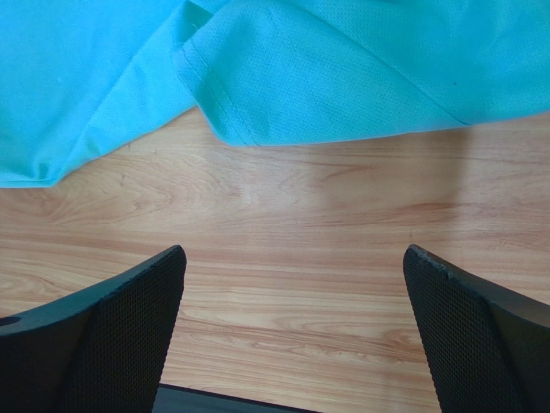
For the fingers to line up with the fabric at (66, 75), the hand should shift 15.3 cm left.
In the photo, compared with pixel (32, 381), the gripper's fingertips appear higher.
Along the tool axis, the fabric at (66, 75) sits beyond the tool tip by 13.9 cm.
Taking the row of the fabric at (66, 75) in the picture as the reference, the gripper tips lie below it.
